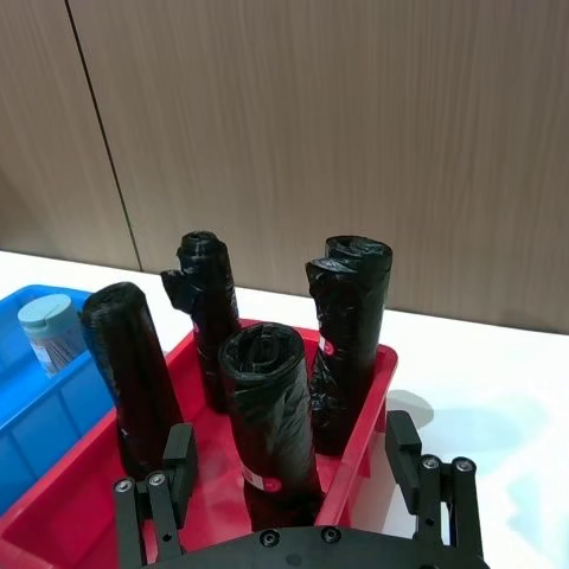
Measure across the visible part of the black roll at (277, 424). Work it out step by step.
True size ≈ 3.9 cm
Endpoints: (232, 430), (309, 421)
Apparent size = √((309 - 232)² + (430 - 421)²) = 78 px
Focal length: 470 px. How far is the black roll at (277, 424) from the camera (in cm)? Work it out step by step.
Distance = focal length · true size / apparent size = 470 · 3.9 / 78 = 23.5 cm
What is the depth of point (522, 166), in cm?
41.8
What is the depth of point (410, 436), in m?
0.149
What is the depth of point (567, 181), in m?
0.409
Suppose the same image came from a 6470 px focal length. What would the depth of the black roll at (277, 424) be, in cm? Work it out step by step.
Distance = focal length · true size / apparent size = 6470 · 3.9 / 78 = 323.5 cm
